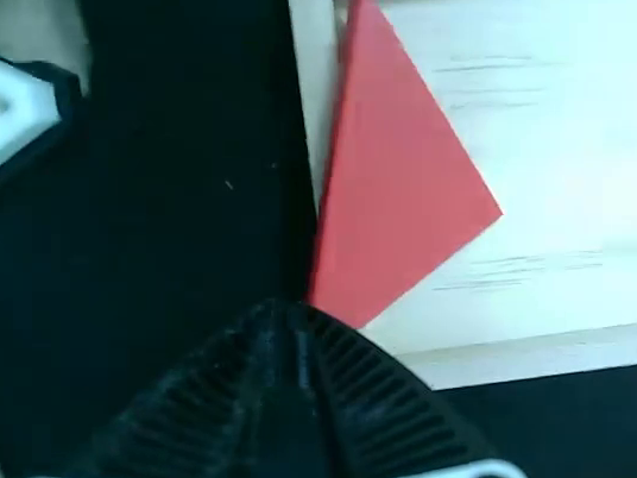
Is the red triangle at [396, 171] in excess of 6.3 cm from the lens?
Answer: Yes
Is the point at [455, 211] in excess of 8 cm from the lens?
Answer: Yes
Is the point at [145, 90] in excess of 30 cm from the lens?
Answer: No
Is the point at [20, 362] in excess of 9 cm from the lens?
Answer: Yes
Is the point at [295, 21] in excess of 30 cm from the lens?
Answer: No
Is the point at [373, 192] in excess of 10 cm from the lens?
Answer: Yes
